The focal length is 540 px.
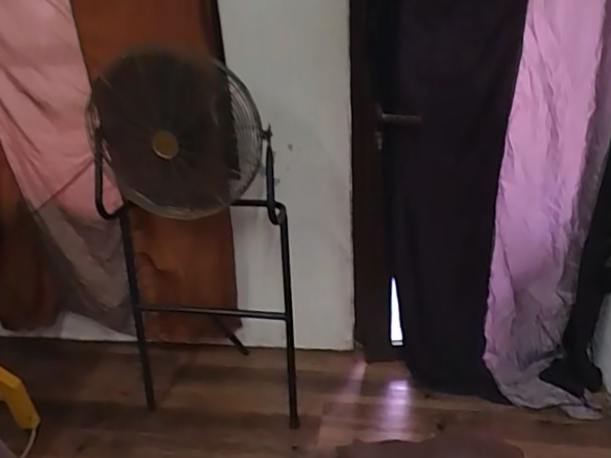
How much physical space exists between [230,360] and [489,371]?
38.75 inches

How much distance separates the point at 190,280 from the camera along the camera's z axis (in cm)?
179.9

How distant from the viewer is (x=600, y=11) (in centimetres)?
171.7

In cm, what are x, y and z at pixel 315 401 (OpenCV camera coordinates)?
(3.8, 63.0, 196.2)

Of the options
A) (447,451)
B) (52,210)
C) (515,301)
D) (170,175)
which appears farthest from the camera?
(515,301)

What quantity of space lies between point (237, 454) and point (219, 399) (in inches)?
11.01

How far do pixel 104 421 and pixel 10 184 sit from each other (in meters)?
0.893

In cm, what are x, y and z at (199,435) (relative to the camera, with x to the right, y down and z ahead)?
(-36.4, 71.3, 185.7)

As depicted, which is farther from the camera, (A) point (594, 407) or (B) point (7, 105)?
(A) point (594, 407)

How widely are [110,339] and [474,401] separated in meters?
1.443

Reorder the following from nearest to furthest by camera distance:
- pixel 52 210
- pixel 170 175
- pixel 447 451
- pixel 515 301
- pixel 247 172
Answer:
pixel 447 451 → pixel 170 175 → pixel 247 172 → pixel 52 210 → pixel 515 301

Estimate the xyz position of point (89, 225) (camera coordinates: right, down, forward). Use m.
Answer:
(-0.702, -0.012, 1.750)

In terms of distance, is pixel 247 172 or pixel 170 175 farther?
pixel 247 172

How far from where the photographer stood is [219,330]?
198.2 centimetres

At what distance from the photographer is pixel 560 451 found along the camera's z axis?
177.6 cm

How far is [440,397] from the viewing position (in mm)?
1969

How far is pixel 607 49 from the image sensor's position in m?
1.604

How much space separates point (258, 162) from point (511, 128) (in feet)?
2.829

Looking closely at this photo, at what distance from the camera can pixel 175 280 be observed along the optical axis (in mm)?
1809

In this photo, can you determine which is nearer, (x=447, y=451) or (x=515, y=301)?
(x=447, y=451)

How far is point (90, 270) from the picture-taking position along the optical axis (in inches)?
73.12

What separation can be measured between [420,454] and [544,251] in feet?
3.526

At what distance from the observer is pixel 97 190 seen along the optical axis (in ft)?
5.207
